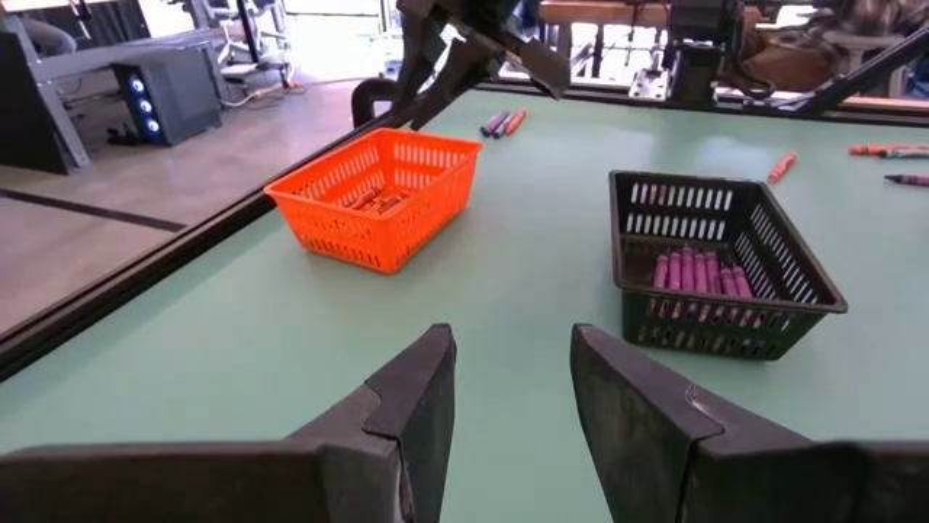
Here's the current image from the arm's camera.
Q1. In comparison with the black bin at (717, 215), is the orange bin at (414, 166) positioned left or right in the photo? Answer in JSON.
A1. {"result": "left"}

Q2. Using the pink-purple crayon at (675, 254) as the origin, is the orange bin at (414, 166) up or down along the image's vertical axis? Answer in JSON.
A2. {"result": "up"}

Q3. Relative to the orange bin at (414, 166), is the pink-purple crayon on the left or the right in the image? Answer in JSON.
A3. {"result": "right"}

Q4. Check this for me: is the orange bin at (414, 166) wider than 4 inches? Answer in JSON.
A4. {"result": true}

